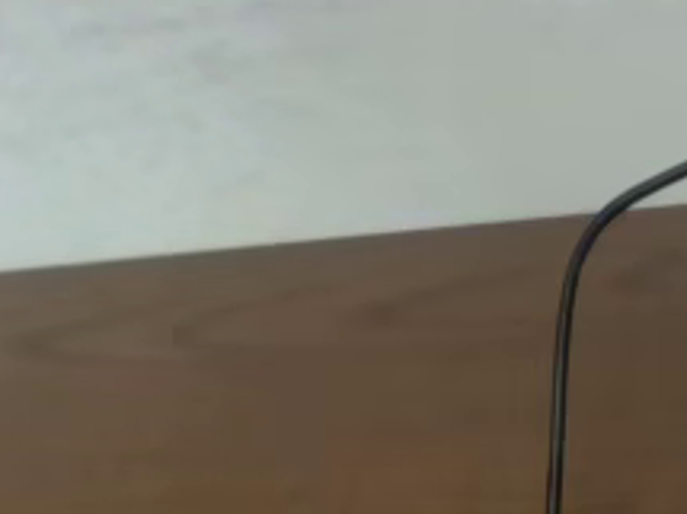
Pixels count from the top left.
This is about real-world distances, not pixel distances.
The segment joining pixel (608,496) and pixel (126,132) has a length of 391 millimetres.
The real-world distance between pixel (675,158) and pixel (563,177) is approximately 65 millimetres.
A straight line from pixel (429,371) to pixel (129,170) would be 266 millimetres long.
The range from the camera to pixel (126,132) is 645 millimetres.
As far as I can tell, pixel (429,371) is 476 millimetres from the camera.
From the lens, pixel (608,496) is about 367 millimetres away.
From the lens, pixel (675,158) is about 591 millimetres away.
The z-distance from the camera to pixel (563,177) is 607 millimetres.
